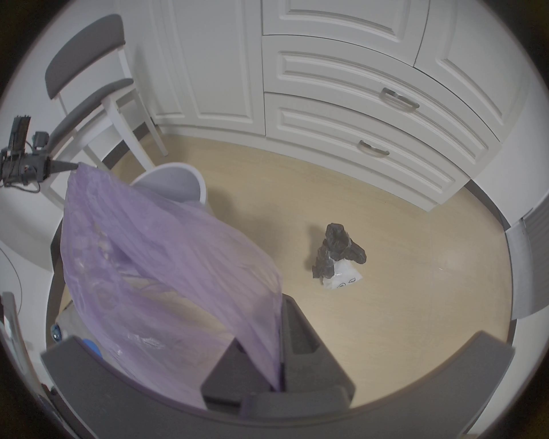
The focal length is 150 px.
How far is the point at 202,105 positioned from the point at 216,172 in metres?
0.32

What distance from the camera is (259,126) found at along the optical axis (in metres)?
0.52

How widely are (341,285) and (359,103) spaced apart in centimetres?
50.3

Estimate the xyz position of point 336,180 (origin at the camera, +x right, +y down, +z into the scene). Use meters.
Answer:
(0.248, -0.155, 0.552)

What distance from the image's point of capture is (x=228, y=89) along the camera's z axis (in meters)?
0.42

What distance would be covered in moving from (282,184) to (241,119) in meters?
0.32

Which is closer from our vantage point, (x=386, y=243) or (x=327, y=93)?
(x=327, y=93)

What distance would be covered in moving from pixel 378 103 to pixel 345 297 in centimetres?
54.5

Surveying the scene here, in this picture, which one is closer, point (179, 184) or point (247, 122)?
point (179, 184)

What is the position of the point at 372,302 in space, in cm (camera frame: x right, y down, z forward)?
(28.1, 23.8, 34.4)

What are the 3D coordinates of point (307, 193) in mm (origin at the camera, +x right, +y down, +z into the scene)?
(119, -94, 520)

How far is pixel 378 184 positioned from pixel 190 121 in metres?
0.93

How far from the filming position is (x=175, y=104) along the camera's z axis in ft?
1.74

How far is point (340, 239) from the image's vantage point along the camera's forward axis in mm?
282

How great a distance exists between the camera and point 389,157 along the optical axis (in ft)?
1.33

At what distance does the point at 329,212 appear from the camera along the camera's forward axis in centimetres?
48.3

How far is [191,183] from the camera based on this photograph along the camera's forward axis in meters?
0.28

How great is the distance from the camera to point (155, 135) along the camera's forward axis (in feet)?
1.74

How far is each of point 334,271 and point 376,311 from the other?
21.1 centimetres

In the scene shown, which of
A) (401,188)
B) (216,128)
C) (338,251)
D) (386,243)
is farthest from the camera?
(216,128)

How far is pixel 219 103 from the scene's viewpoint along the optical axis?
479mm

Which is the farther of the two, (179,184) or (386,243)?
(386,243)

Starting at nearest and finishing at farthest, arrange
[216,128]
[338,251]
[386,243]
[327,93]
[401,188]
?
1. [338,251]
2. [327,93]
3. [386,243]
4. [401,188]
5. [216,128]
